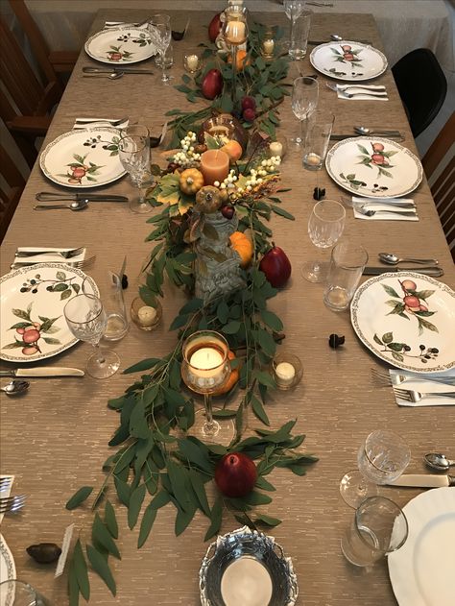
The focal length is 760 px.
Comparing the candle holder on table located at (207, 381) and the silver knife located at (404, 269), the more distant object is the silver knife.
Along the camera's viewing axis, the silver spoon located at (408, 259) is 6.3 feet out.
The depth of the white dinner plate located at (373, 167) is 7.2 feet.
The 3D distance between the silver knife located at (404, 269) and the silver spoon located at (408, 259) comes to 0.1 feet.
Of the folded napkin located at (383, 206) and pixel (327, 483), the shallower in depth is pixel (327, 483).
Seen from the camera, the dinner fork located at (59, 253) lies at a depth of 6.4 feet.
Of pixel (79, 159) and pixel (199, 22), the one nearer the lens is pixel (79, 159).
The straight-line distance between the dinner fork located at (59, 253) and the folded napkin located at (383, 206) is 2.9 feet.
